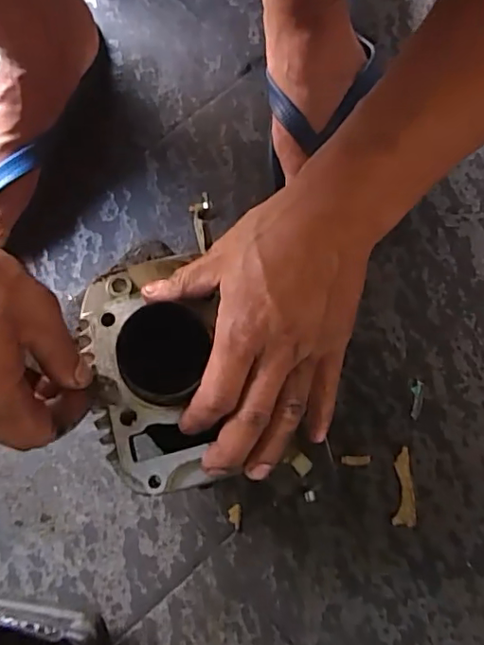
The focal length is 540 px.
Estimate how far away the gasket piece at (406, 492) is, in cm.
43.6
